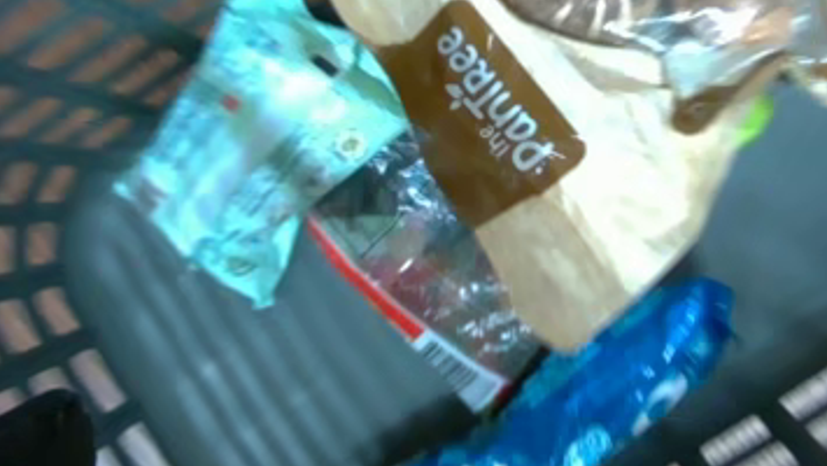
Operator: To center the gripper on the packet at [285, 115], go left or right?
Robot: left
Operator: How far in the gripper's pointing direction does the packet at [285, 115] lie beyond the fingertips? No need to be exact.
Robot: 7 inches
